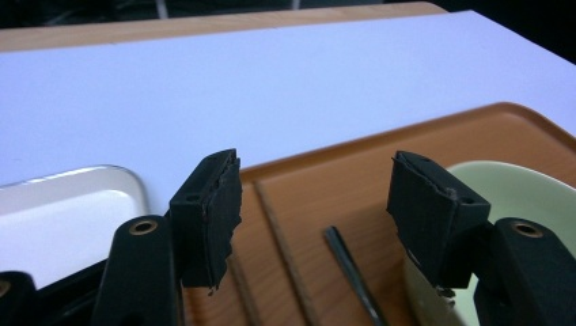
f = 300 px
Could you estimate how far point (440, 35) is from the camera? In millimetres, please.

452 millimetres

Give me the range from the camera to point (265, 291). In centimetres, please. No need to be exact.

17 centimetres

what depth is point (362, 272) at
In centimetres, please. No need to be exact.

19 centimetres

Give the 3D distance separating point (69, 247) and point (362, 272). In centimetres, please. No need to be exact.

18 centimetres

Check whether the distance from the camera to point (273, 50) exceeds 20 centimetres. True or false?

true

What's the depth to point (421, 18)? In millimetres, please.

490 millimetres

